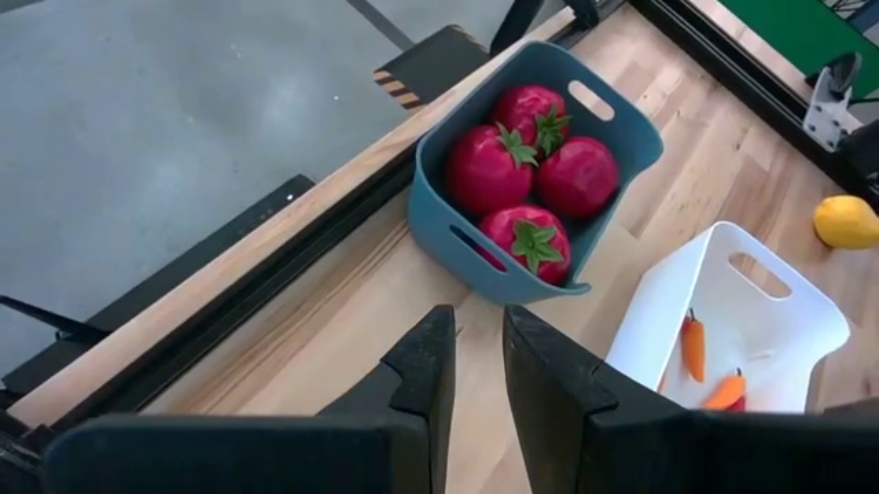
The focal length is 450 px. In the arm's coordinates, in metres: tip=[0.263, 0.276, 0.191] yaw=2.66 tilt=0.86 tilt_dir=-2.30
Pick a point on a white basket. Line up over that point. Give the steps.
White basket: at (771, 335)
Going straight down, the gripper lands at: (373, 420)
Offset right in the picture ≈ 0.339 m
Offset up in the picture ≈ 0.078 m
Picture right, in the arm's axes = (cos(yaw), sin(yaw)) = (cos(2.66), sin(2.66)) = (-0.886, 0.463)
Picture up, in the arm's axes = (-sin(yaw), cos(yaw)) = (-0.463, -0.886)
Move = offset right · picture right + offset up · picture up = 0.339 · (-0.886, 0.463) + 0.078 · (-0.463, -0.886) = (-0.336, 0.088) m
New position = tip + move = (0.263, 0.276) + (-0.336, 0.088) = (-0.073, 0.364) m
Length of the move = √((-0.336)² + 0.088²) = 0.347 m
Lined up to begin with (within 0.02 m)? 0.347 ≥ 0.02, so no
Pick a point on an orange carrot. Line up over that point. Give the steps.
Orange carrot: at (694, 331)
Going straight down, the gripper lands at: (373, 420)
Offset right in the picture ≈ 0.270 m
Offset up in the picture ≈ 0.080 m
Picture right, in the arm's axes = (cos(yaw), sin(yaw)) = (cos(2.66), sin(2.66)) = (-0.886, 0.463)
Picture up, in the arm's axes = (-sin(yaw), cos(yaw)) = (-0.463, -0.886)
Move = offset right · picture right + offset up · picture up = 0.270 · (-0.886, 0.463) + 0.080 · (-0.463, -0.886) = (-0.276, 0.054) m
New position = tip + move = (0.263, 0.276) + (-0.276, 0.054) = (-0.013, 0.330) m
Length of the move = √((-0.276)² + 0.054²) = 0.281 m
Lined up to begin with (within 0.02 m)? 0.281 ≥ 0.02, so no
